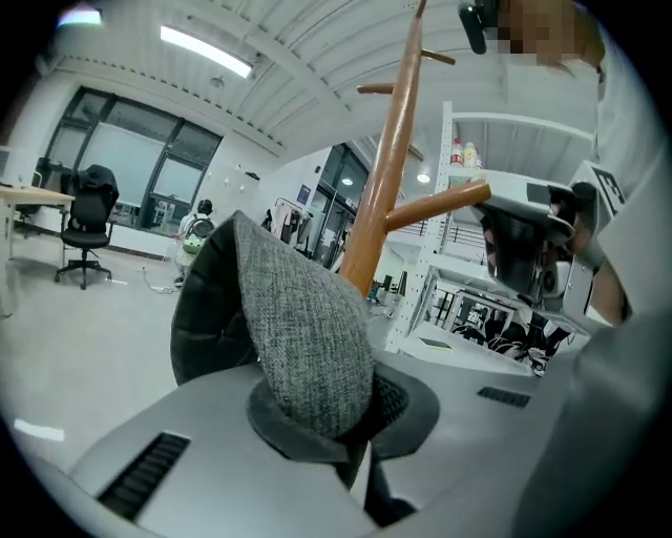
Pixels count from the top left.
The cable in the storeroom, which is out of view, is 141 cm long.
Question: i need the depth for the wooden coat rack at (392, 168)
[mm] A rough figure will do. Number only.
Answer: 121

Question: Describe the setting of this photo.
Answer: It is a bright indoor workspace with a pale floor, large windows and ceiling strip lights.

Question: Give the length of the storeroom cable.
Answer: 141 cm

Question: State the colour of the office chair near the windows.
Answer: The office chair is black.

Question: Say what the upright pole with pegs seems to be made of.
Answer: Varnished wood

